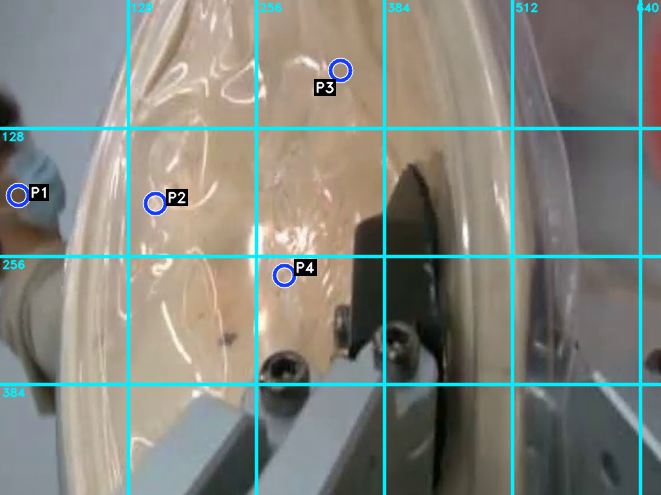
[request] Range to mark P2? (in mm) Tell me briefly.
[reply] Around 223 mm.
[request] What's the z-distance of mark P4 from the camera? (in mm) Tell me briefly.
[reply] Maybe 200 mm.
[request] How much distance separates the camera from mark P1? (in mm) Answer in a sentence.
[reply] The camera is 1055 mm from mark P1.
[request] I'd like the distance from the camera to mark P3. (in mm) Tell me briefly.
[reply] 176 mm from the camera.
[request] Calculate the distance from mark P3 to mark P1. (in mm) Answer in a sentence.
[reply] My estimate is 1046 mm.
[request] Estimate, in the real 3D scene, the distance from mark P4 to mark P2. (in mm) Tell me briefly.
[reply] Looks like 60 mm.
